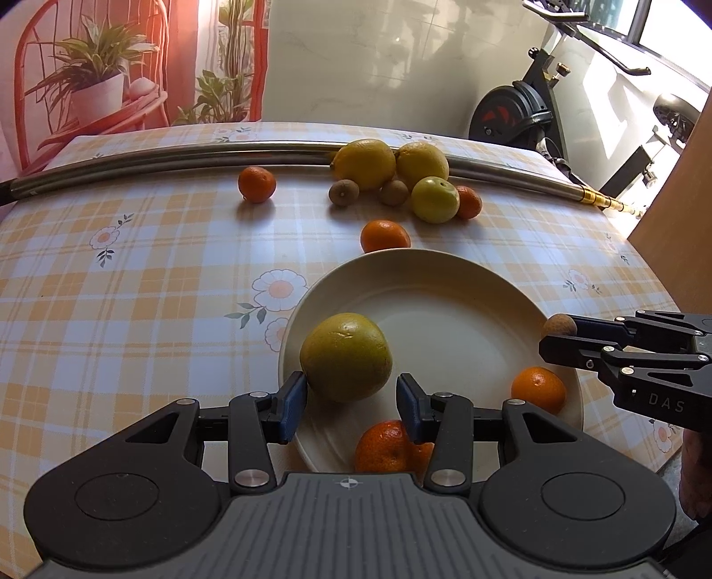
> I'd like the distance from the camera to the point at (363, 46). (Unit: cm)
The camera is 108.0 cm from the point at (363, 46).
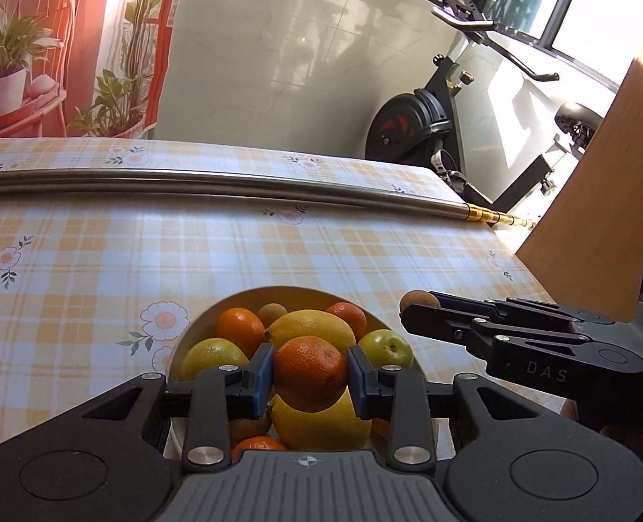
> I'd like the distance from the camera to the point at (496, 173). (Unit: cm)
The camera is 127.3 cm from the point at (496, 173).
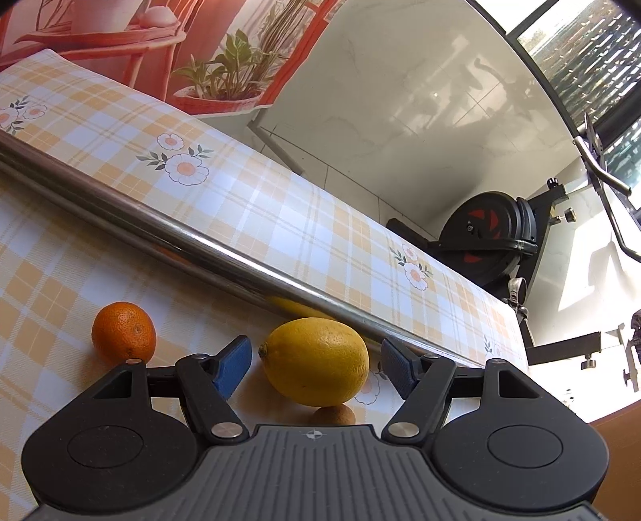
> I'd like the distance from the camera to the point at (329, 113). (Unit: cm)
The camera is 110.8 cm from the point at (329, 113).
